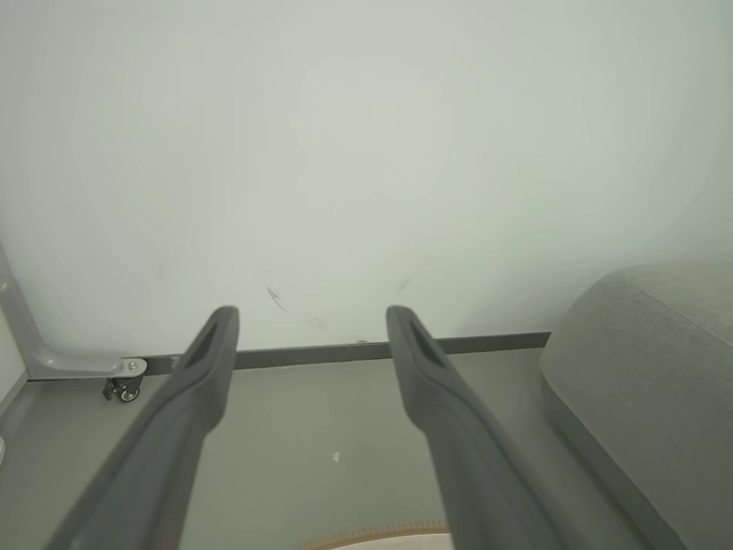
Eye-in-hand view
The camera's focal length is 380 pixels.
| the spot at x=464, y=487 vs the spot at x=529, y=160 closest | spot at x=464, y=487 |
| the spot at x=254, y=224 depth estimate (inches) | 24.9 |
| direct distance the spot at x=75, y=431–the spot at x=529, y=160 (inches) | 36.8 |
| which nearer the spot at x=75, y=431 or the spot at x=67, y=118 | spot at x=67, y=118 |
| Euclidean the spot at x=464, y=487–the spot at x=79, y=34 (inches) | 25.7 |
| the spot at x=379, y=234 z distance from camera (inches) | 27.8 |
